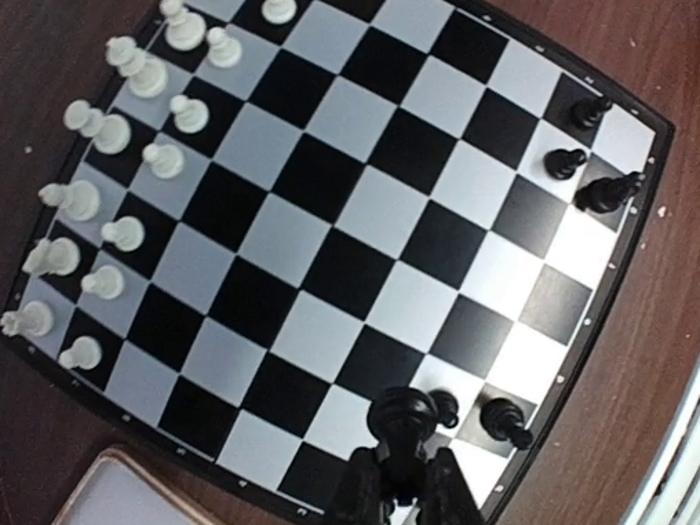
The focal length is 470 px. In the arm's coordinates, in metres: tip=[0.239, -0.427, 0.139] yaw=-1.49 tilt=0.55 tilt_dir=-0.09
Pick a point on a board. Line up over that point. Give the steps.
Board: pixel (365, 232)
Going straight down, the gripper lands at: (403, 468)
Error right in the image ≈ -0.005 m
Error up in the image ≈ 0.063 m
Image right, in the arm's axes = (cos(yaw), sin(yaw)) = (cos(-1.49), sin(-1.49)) = (0.081, -0.997)
Image up, in the arm's axes = (-sin(yaw), cos(yaw)) = (0.997, 0.081)
Move = error right × image right + error up × image up = -0.005 × (0.081, -0.997) + 0.063 × (0.997, 0.081) = (0.062, 0.010) m
Target = tip + move = (0.239, -0.427) + (0.062, 0.010) = (0.301, -0.417) m
Distance to move = √(0.062² + 0.010²) = 0.063 m
Lined up already (within 0.02 m)? 0.063 ≥ 0.02, so no
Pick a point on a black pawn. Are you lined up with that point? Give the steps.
Black pawn: pixel (500, 415)
Going straight down, the gripper lands at: (403, 468)
Error right in the image ≈ 0.057 m
Error up in the image ≈ -0.021 m (measured in the arm's xy plane; from this camera angle, the point appears above the landing spot)
Image right, in the arm's axes = (cos(yaw), sin(yaw)) = (cos(-1.49), sin(-1.49)) = (0.081, -0.997)
Image up, in the arm's axes = (-sin(yaw), cos(yaw)) = (0.997, 0.081)
Move = error right × image right + error up × image up = 0.057 × (0.081, -0.997) + (-0.021) × (0.997, 0.081) = (-0.016, -0.059) m
Target = tip + move = (0.239, -0.427) + (-0.016, -0.059) = (0.223, -0.486) m
Distance to move = √((-0.016)² + (-0.059)²) = 0.061 m
Lined up (within 0.02 m)? 0.061 ≥ 0.02, so no
